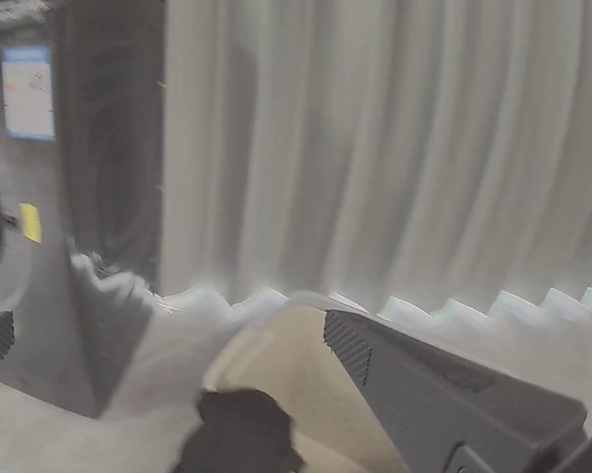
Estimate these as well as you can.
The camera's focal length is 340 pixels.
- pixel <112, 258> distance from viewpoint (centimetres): 52
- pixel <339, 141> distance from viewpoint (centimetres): 78
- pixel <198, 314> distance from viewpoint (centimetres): 95
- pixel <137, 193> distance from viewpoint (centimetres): 58
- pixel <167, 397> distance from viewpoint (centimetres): 70
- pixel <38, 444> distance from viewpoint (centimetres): 50
